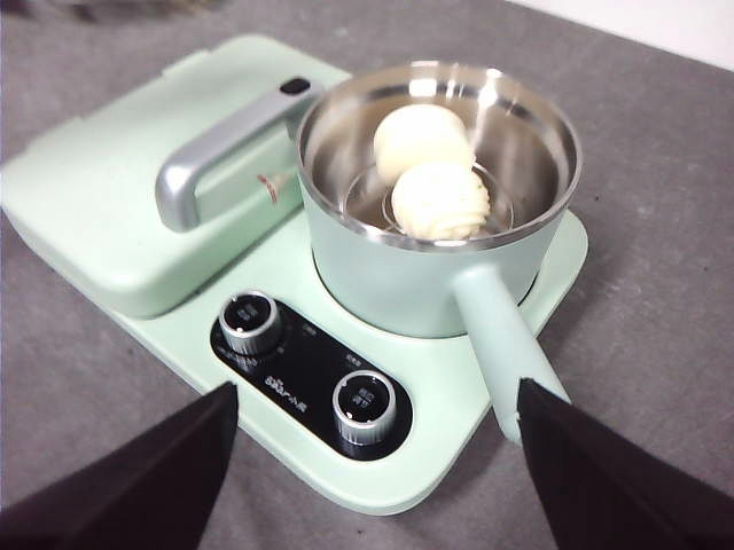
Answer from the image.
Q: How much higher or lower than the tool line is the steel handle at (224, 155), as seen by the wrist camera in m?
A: Up: 0.026 meters.
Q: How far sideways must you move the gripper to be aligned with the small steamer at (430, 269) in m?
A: Right: 0.026 meters.
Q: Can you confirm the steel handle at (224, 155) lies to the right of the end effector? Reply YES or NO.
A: NO.
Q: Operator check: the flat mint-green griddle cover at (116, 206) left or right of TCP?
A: Left.
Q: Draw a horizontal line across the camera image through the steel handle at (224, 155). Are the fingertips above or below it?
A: Below.
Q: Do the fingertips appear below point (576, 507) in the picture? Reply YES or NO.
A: NO.
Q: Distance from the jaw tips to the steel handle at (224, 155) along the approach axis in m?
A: 0.209 meters.
